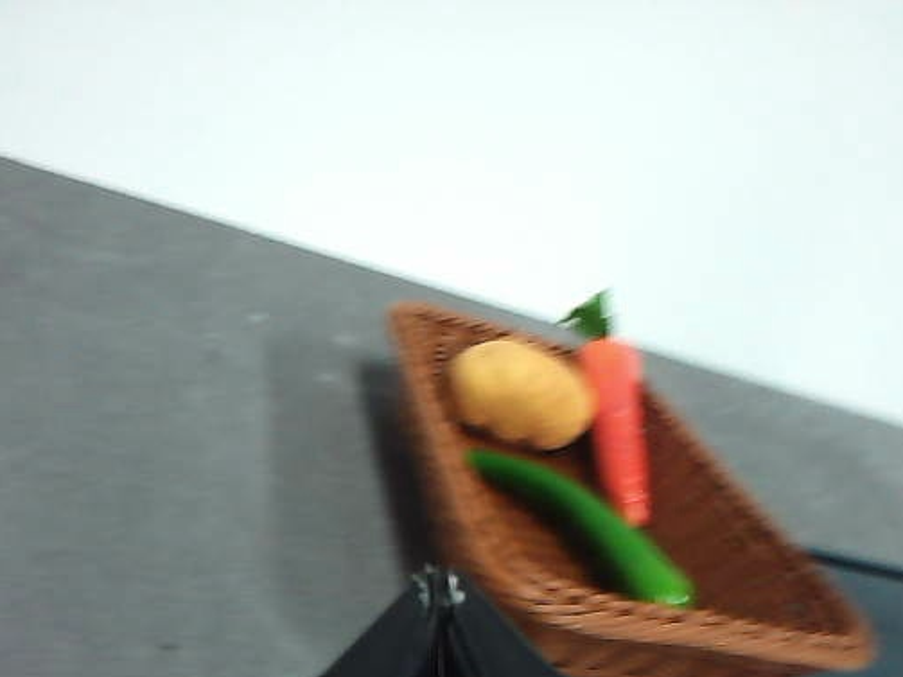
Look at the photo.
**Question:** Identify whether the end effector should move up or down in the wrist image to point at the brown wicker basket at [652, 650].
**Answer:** down

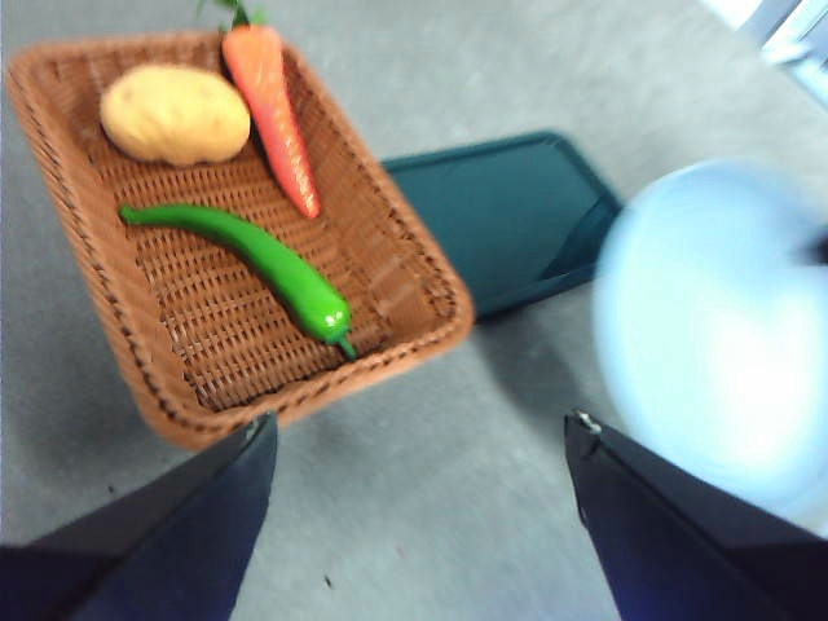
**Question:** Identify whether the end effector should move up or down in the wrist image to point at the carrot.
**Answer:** up

